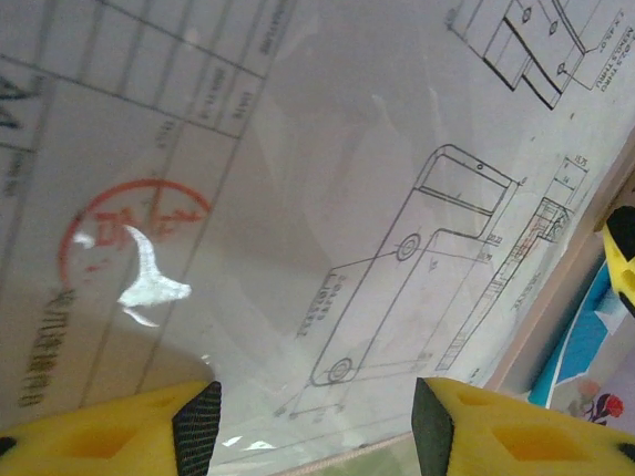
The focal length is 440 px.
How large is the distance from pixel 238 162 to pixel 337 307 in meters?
0.05

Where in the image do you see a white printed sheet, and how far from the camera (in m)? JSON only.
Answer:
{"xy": [285, 192], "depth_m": 0.078}

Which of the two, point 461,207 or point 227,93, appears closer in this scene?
point 227,93

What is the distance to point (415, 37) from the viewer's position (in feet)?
0.26

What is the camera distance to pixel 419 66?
8.4 centimetres

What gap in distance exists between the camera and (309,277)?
0.09 metres

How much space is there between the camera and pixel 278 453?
11.9 cm

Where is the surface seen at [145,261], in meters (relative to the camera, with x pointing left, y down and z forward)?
(0.027, 0.004, 0.067)

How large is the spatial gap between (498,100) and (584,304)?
18.3cm

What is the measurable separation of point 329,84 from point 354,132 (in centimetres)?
1.1

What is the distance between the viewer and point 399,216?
0.10m

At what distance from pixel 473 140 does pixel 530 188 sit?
0.04m

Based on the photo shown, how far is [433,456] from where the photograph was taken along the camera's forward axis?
8.1 cm

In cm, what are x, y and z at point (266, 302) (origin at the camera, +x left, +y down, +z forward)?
(1.0, 1.3, 8.8)

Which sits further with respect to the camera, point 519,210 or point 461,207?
point 519,210

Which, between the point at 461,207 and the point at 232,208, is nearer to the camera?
the point at 232,208

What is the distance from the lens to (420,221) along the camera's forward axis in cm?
10.8

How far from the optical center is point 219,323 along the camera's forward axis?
8.3cm
